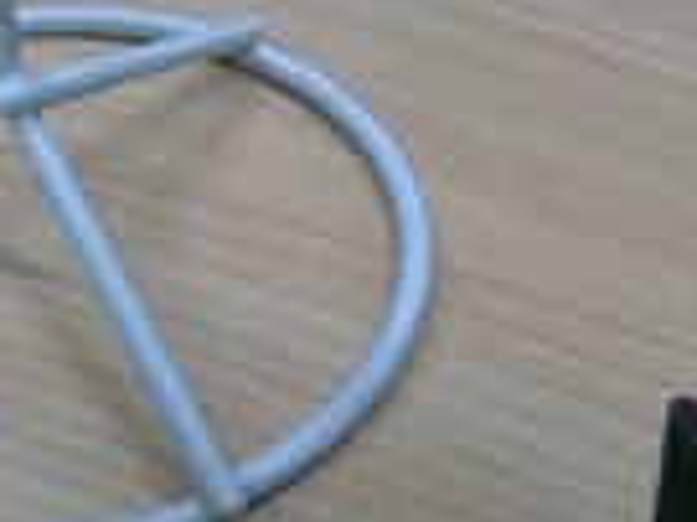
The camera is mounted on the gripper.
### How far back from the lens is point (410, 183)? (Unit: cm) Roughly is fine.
I'd estimate 21 cm.

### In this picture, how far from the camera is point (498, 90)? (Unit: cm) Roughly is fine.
Maybe 24 cm.

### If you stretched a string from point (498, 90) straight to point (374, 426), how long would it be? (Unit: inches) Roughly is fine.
Looks like 4 in.

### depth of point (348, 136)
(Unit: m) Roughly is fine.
Depth: 0.23 m.

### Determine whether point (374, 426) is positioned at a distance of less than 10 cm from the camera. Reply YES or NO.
NO

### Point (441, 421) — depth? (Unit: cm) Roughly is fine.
18 cm.

